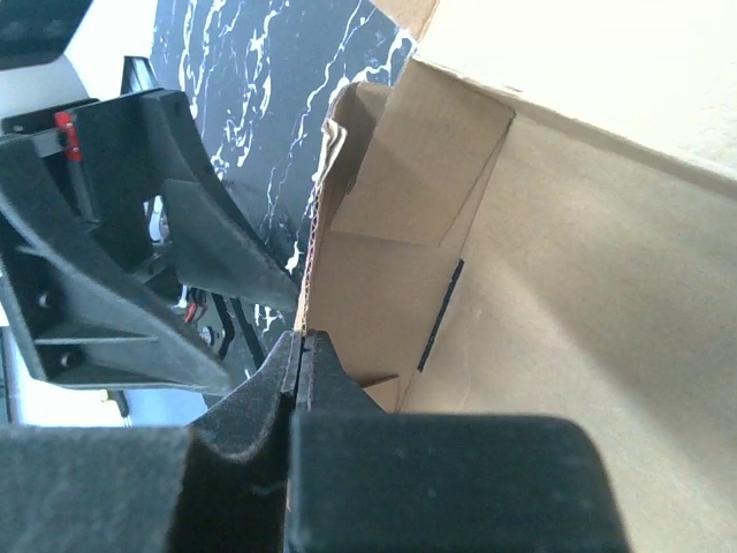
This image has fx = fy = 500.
Question: Judge whether pixel (599,171) lies more than 80 millimeters away from the camera.
Answer: Yes

Question: In this picture, how far from the camera is pixel (670,55)?
Answer: Pixel (670,55) sits about 145 millimeters away.

Question: In terms of distance from the camera, does pixel (486,172) exceed pixel (212,216)?
Answer: No

